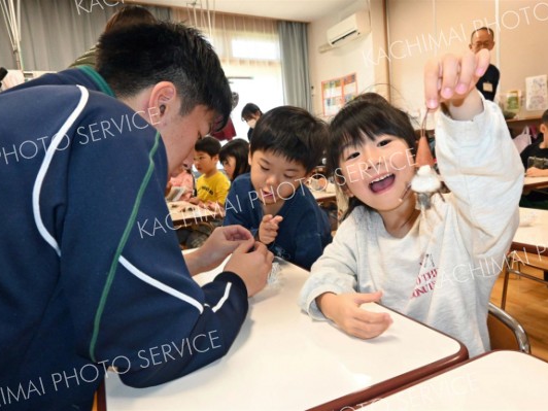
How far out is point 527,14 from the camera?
4.08 meters

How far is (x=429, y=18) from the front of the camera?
16.8 ft

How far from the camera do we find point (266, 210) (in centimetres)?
166

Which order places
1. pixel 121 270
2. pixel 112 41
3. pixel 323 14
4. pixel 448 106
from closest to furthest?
pixel 121 270 < pixel 448 106 < pixel 112 41 < pixel 323 14

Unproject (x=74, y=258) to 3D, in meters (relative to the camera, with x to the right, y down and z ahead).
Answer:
(-0.26, 0.07, 0.51)

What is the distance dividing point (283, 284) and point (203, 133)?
458 mm

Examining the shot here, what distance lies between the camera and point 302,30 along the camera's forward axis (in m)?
6.85

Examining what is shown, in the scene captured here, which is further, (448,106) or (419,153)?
(419,153)

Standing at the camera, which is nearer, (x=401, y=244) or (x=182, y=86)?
(x=182, y=86)

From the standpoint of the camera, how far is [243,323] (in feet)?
2.67

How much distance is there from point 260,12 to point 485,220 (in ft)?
20.5

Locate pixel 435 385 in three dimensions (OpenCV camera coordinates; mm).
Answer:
(226, 252, 537)

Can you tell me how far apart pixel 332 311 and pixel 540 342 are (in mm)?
1767

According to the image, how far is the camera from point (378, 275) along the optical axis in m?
1.04

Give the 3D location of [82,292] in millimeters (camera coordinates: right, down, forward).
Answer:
(-249, 113, 512)

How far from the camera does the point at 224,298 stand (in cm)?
75

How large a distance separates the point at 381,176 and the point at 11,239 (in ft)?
2.64

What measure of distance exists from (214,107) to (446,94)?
528mm

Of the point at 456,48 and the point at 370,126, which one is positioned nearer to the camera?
the point at 370,126

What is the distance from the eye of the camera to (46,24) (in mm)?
5247

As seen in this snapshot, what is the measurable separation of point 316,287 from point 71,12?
6.00 metres

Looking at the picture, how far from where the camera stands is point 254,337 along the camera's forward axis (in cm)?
75

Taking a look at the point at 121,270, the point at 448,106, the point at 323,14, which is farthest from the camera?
the point at 323,14
